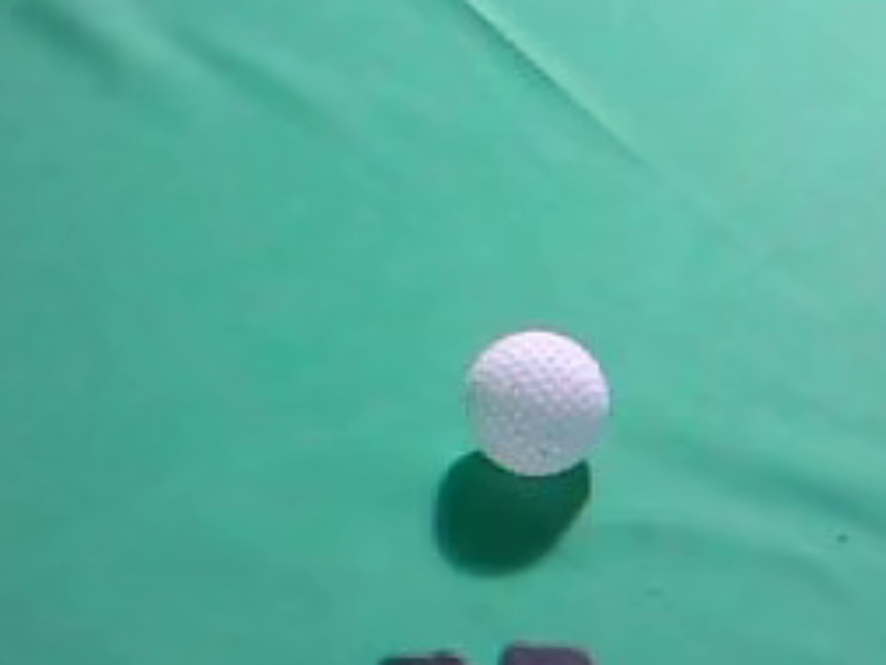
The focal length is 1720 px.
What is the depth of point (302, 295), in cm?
54.9
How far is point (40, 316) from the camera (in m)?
0.553
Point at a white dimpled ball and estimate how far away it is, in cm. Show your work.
Position in the image: (541, 397)
Edge pixels: (537, 334), (537, 474)
Size in pixels = 474 − 334 = 140 px
True size ≈ 3.7 cm
Distance from the camera = focal length × true size / size in pixels = 1720 × 3.7 / 140 = 45.5 cm
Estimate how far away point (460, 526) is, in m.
0.466
